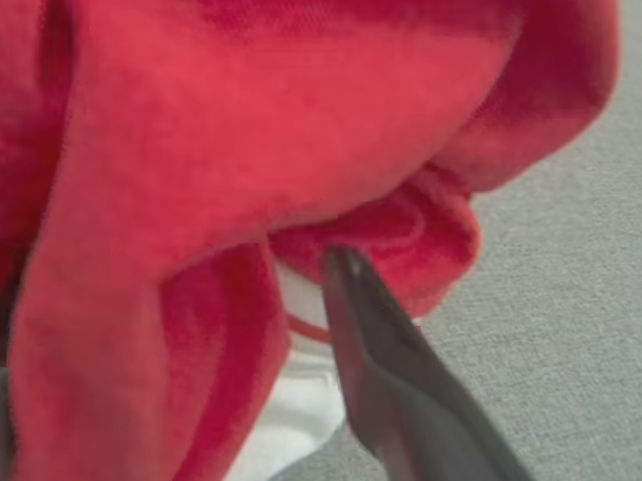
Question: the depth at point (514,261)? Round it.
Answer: Around 29 centimeters

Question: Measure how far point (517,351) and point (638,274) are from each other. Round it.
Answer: Around 10 centimeters

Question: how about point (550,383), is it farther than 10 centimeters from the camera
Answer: Yes

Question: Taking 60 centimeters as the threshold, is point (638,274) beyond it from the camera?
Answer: No

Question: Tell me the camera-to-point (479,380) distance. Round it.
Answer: Around 25 centimeters

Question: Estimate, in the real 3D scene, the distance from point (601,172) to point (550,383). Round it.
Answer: Around 15 centimeters

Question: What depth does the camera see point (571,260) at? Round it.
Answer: Around 31 centimeters

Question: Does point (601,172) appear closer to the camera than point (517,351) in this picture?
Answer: No

